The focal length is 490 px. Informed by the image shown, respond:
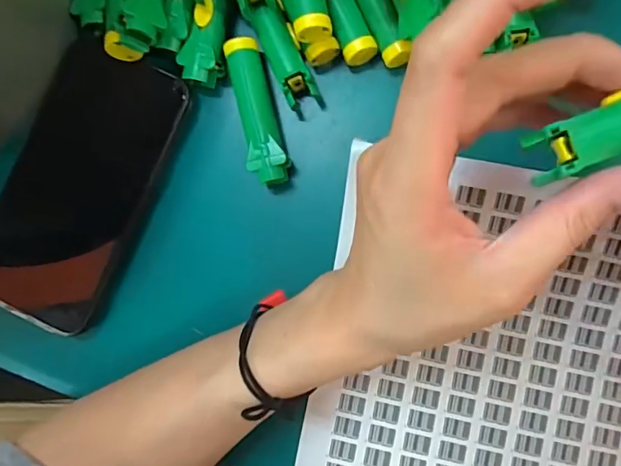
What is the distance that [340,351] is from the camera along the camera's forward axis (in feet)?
0.66

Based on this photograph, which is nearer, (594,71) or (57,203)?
(594,71)

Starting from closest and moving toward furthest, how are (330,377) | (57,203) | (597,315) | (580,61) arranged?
(580,61) < (330,377) < (597,315) < (57,203)

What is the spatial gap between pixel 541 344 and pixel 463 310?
126 mm

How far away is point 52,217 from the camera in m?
0.35

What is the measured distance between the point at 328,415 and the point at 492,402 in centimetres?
9.3

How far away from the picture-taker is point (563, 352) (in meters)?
0.26

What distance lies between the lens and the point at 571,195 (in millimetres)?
156

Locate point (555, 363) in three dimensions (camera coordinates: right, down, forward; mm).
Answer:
(136, 72, 259)

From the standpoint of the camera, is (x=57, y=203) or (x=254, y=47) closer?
(x=254, y=47)

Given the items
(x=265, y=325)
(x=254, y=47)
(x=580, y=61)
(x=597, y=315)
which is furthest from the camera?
(x=254, y=47)

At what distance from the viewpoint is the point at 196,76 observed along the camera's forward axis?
282 mm

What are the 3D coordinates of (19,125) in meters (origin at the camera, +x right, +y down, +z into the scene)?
(-0.161, -0.060, 0.292)

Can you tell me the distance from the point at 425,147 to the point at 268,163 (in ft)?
0.46

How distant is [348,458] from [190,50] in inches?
9.69

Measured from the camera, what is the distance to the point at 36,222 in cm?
34.5

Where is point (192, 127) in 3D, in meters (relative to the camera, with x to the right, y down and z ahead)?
(-0.067, -0.062, 0.296)

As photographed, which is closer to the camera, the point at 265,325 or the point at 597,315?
the point at 265,325

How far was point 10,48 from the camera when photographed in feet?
0.84

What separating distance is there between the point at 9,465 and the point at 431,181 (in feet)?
0.79

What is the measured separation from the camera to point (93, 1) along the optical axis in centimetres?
28.9

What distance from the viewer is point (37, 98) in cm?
29.1

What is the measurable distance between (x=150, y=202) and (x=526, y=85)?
0.713 ft
